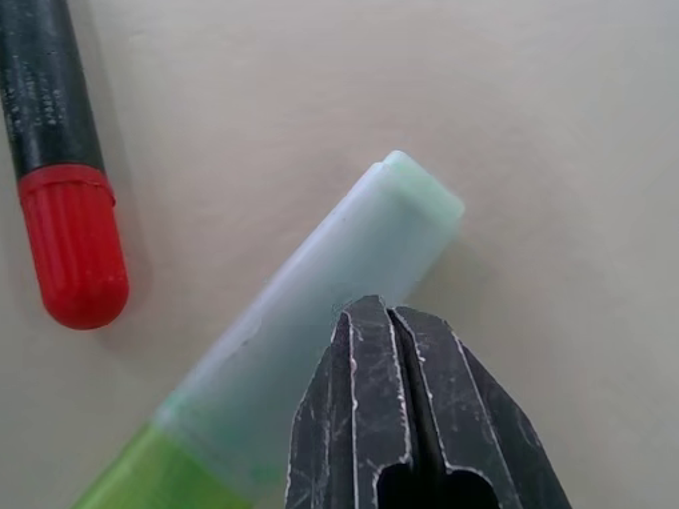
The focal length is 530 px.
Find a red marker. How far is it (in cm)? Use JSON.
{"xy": [66, 193], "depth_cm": 11.5}
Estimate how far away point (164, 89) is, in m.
0.137
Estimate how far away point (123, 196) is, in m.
0.128
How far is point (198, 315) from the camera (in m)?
0.123
